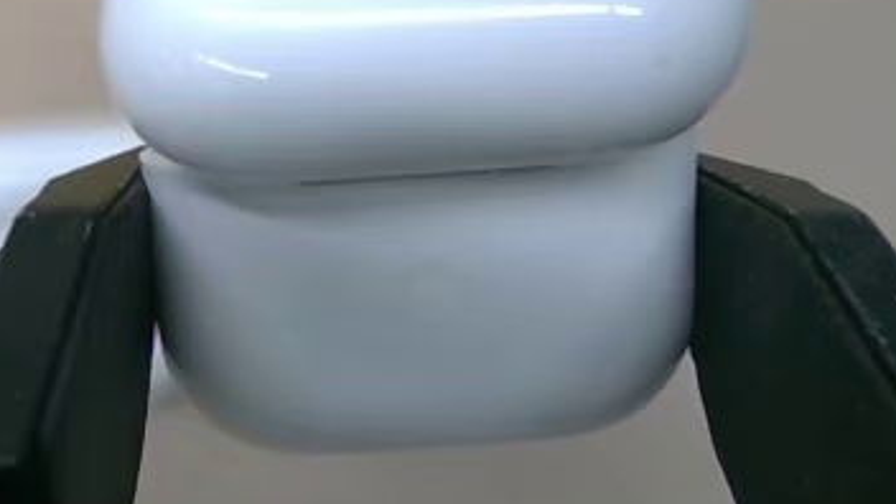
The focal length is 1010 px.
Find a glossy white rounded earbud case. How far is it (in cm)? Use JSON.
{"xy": [413, 118], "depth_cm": 7.5}
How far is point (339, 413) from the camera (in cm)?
8.8
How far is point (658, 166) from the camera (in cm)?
8.3
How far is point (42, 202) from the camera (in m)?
0.085
